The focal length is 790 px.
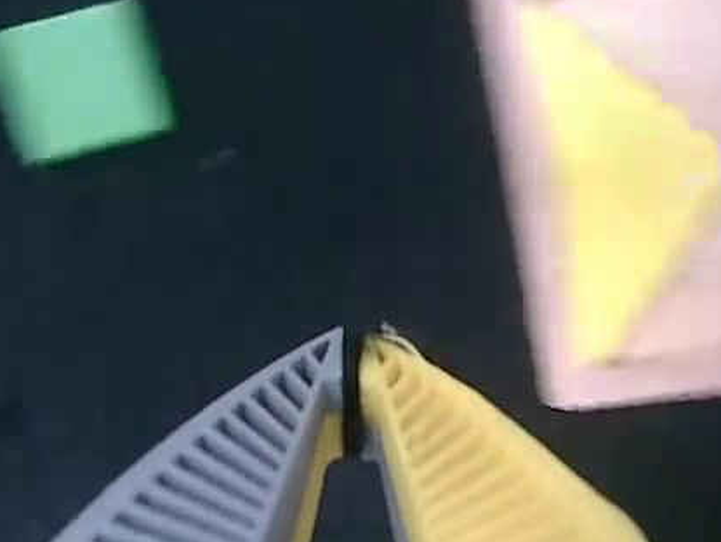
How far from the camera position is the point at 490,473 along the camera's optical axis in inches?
3.75

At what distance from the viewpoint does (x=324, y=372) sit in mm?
117

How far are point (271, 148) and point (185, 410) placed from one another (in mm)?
75

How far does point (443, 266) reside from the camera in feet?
0.709

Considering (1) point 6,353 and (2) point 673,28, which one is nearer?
(2) point 673,28

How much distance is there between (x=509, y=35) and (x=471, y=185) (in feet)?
0.133

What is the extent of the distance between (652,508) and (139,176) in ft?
0.548

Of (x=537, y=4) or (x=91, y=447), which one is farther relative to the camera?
(x=91, y=447)

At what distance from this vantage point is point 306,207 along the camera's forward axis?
0.215 metres

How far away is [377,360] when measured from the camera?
122 millimetres

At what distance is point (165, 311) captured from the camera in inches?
8.62

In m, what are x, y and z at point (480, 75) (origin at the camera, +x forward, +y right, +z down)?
(0.210, 0.032, -0.053)

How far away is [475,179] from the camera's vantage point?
21.3 cm

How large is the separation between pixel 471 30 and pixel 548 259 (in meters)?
0.065

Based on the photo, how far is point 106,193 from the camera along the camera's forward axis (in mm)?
217

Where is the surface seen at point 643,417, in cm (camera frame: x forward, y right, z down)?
(21.6, 7.8, 4.0)
